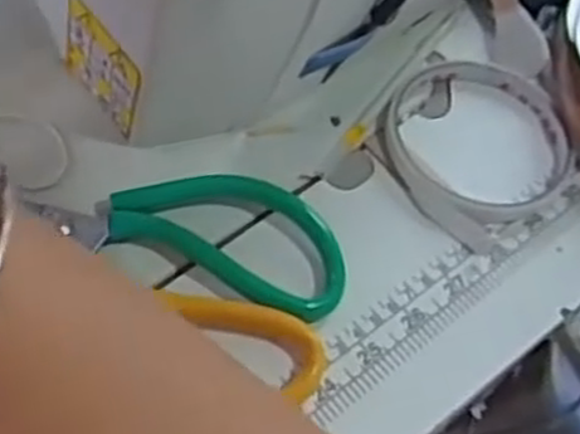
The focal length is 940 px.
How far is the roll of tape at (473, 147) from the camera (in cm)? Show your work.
Endpoints: (425, 65), (541, 216)
Physical size ≈ 8.9 cm
Apparent size = sqrt((541 - 425)^2 + (216 - 65)^2) = 190 px
Distance from the camera = focal length * physical size / apparent size = 940 * 8.9 / 190 = 44.0 cm
